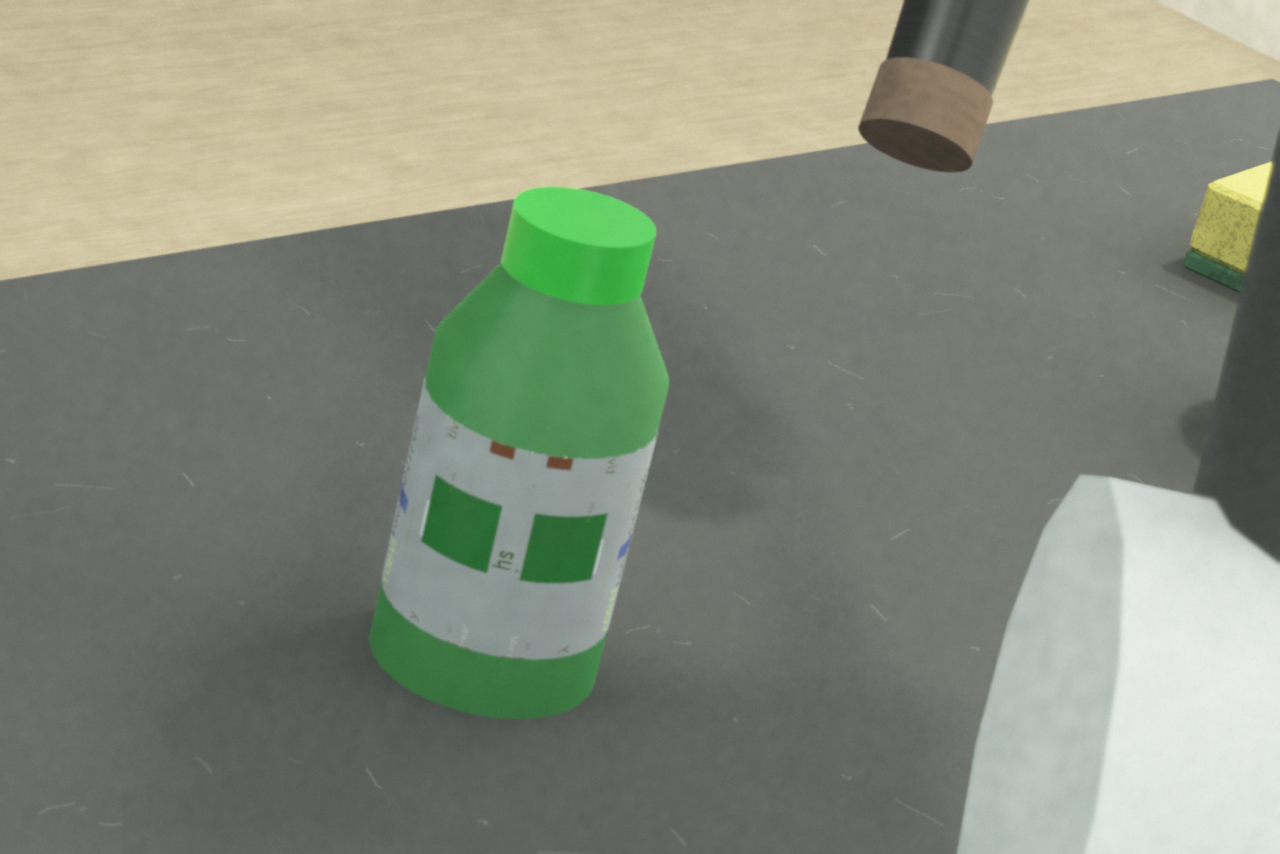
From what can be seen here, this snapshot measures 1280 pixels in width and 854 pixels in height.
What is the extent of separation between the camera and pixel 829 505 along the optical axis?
0.804 metres

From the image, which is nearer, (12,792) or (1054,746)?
(1054,746)

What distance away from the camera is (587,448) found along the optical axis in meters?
0.647

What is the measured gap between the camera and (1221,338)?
0.975 metres

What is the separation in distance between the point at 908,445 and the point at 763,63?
264.4cm

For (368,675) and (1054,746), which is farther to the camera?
(368,675)

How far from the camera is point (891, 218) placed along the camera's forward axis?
1005mm

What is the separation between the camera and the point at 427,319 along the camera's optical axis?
2.797ft

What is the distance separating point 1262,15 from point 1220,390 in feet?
11.979

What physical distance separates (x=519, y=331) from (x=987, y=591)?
185 mm

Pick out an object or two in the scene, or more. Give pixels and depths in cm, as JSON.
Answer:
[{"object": "bottle", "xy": [526, 466], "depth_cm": 64.7}]

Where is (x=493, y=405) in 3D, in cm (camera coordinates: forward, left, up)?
(64.4, 3.0, 0.4)

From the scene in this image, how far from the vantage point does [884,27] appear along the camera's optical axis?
368.5cm

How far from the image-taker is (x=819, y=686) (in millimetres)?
717

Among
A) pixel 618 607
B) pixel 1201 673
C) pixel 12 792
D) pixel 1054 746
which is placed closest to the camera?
pixel 1201 673

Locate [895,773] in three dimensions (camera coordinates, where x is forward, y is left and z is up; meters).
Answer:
(0.689, -0.056, -0.076)

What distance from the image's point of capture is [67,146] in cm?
280.1

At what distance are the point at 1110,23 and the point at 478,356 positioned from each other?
3364mm
